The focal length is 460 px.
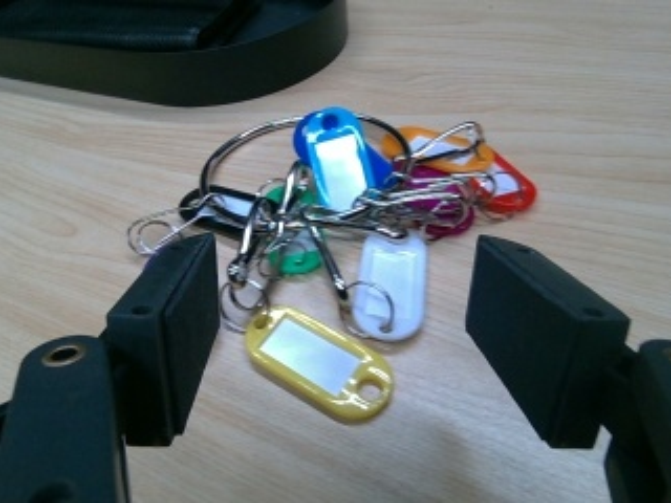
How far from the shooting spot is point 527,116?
211 millimetres

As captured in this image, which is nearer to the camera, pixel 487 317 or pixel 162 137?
pixel 487 317

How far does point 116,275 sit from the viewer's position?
16.4cm

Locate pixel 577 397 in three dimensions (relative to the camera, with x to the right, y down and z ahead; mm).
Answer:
(37, 22, 72)

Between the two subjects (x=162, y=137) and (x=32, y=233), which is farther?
(x=162, y=137)

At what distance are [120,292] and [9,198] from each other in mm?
94

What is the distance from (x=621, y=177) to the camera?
0.591 ft

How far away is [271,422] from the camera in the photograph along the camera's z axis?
0.408ft

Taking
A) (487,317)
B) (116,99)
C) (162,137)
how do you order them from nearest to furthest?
(487,317) < (162,137) < (116,99)

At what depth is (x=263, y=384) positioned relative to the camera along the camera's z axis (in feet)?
0.433

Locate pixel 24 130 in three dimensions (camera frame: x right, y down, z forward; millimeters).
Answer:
(-172, -67, 239)

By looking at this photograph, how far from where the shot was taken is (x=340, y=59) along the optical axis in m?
0.264

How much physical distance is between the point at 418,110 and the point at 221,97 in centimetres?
10.2

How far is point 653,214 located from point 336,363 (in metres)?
0.125

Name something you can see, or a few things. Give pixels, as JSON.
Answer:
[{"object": "big metal ring", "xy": [256, 141]}]

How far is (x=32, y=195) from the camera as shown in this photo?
7.88 inches

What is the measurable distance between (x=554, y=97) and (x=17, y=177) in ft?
0.854

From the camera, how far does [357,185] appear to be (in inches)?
6.63
